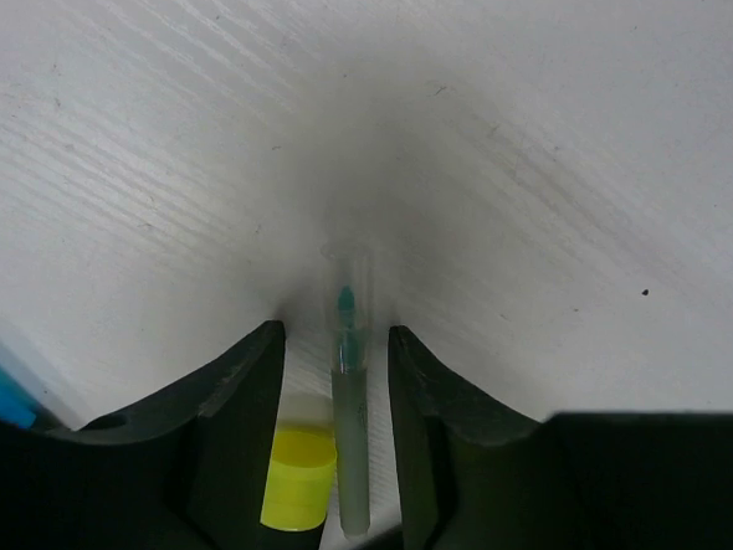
**Estimate how far from the lens the surface at column 83, row 224 is. [centimetres] Answer in JSON.**
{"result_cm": 13.2}

**Estimate how far from the lens the surface at column 553, row 22 is. [centimetres] Answer in JSON.**
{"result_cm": 11.3}

**Estimate how far from the lens the surface at column 244, row 206 is. [centimetres] Answer in JSON.**
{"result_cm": 13.1}

**Estimate how far from the lens the surface at column 334, row 543 is. [centimetres] Answer in JSON.**
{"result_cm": 19.5}

**Estimate how far from the lens the surface at column 231, row 489 is. [centimetres] Answer in JSON.**
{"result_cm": 8.6}

**Estimate how far from the lens the surface at column 98, row 106 is. [centimetres] Answer in JSON.**
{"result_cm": 11.8}

**the depth at the surface at column 374, row 153 in centimetres? Answer in JSON.**
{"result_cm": 12.6}

